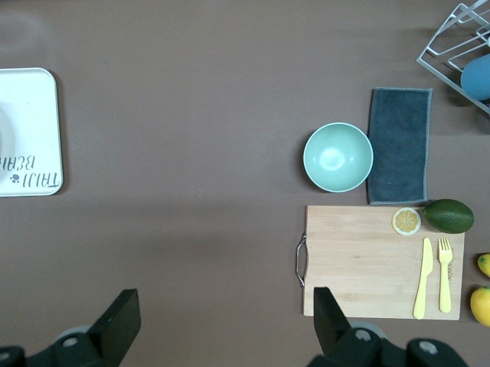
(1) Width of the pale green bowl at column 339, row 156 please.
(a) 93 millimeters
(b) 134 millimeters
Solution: b
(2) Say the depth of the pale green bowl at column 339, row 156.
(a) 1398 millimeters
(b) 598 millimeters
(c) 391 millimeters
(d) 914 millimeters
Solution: b
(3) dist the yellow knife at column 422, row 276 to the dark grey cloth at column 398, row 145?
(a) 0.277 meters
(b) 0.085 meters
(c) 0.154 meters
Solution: a
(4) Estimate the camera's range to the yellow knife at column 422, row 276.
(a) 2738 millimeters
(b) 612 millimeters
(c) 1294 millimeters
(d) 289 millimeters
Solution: b
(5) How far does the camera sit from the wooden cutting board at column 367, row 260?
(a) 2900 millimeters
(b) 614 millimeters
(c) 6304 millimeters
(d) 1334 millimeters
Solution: b
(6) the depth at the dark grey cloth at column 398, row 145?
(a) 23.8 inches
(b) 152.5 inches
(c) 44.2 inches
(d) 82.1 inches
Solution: a
